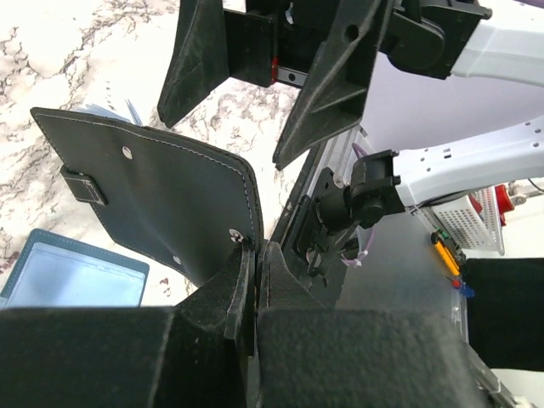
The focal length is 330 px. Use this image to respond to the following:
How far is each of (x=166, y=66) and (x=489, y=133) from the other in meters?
0.41

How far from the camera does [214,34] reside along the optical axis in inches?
9.15

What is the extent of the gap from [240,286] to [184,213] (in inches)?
2.50

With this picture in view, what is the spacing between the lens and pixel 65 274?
27.1cm

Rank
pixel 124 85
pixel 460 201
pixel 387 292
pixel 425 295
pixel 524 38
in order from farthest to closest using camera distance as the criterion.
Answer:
pixel 460 201, pixel 425 295, pixel 387 292, pixel 124 85, pixel 524 38

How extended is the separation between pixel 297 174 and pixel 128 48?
0.30m

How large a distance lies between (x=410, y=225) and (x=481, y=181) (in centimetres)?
40.3

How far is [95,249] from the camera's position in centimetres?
30.0

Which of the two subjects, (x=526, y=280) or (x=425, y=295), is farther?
(x=526, y=280)

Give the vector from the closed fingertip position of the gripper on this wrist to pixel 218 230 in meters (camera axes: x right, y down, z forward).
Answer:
(-0.017, -0.009, -0.010)

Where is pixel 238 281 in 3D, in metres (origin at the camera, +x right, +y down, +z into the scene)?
(-0.010, 0.021, 0.095)

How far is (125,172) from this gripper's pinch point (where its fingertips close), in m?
0.07

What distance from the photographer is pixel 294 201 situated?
0.52 meters

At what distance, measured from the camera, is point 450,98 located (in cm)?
65.4

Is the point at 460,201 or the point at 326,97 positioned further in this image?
the point at 460,201

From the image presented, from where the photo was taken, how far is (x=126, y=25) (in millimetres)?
409

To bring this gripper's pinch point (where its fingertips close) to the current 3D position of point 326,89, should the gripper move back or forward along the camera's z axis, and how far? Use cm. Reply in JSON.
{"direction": "forward", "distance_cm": 4.6}

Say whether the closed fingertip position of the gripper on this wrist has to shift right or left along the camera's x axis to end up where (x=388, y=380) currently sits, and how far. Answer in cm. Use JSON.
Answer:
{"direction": "right", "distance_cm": 1.7}

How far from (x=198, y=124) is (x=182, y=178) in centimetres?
33.1

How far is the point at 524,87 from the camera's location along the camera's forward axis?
1.958 feet

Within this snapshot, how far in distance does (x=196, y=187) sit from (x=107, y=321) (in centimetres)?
9.8

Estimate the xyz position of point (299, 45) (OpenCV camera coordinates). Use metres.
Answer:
(0.018, -0.118, 0.240)

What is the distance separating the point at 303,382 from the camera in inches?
1.14

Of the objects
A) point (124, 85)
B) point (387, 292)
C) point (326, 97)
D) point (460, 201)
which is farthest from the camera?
point (460, 201)

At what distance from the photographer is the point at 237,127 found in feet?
1.60

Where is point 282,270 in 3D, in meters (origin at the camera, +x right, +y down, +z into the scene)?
(0.002, 0.020, 0.105)

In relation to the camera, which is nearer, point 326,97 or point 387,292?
point 326,97
